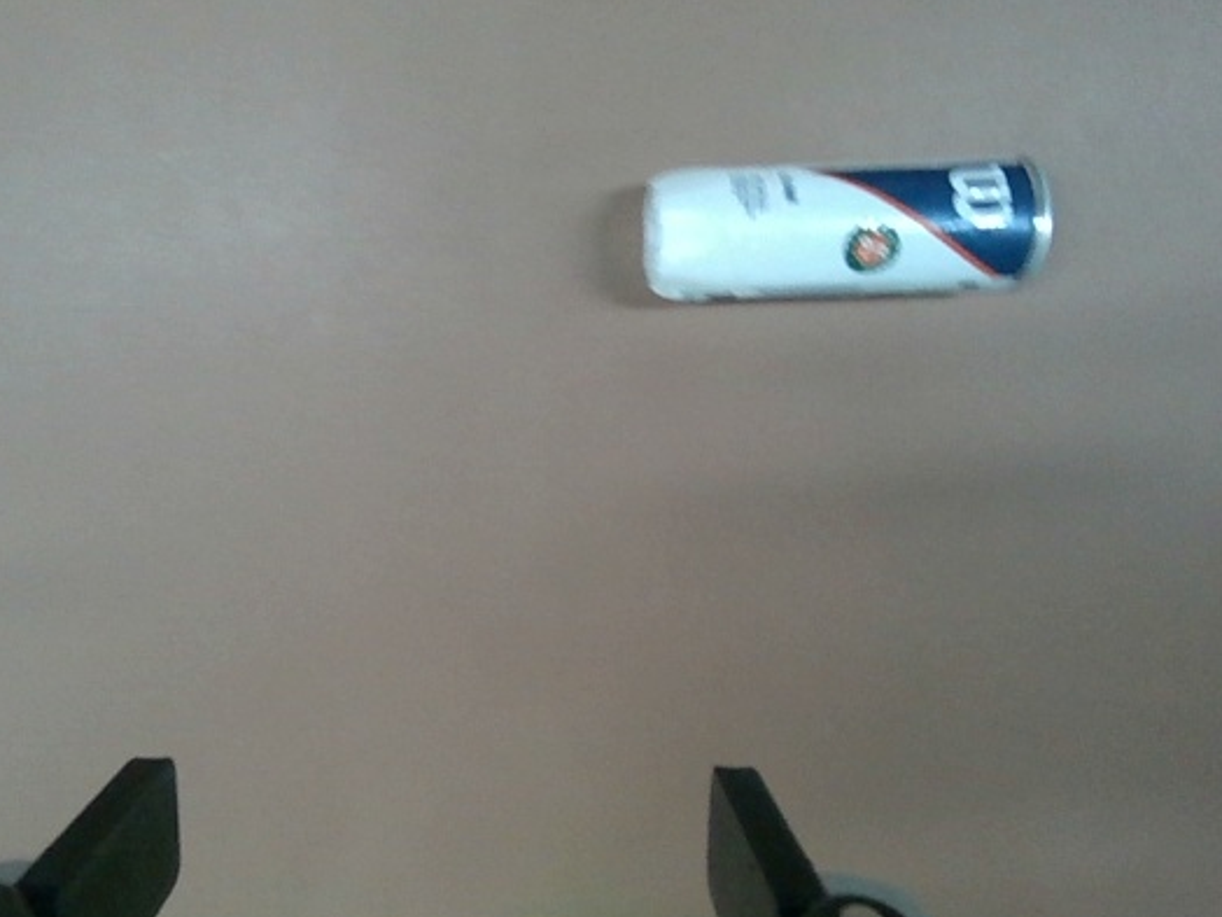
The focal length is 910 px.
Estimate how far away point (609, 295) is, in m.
0.578
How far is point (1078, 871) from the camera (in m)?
0.656
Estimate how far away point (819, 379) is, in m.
0.586
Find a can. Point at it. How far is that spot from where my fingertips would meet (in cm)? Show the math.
Where the fingertips would meet: at (445, 818), depth ≈ 16.4 cm
Can: at (957, 227), depth ≈ 49.2 cm
Ahead = object depth − fingertip depth = 49.2 − 16.4 = 32.8 cm
Right of the fingertips ≈ 26.0 cm
Down from the fingertips ≈ -19.9 cm
Straight-line distance = √(ahead² + right² + down²) = √(32.8² + 26.0² + (-19.9)²) = 46.3 cm
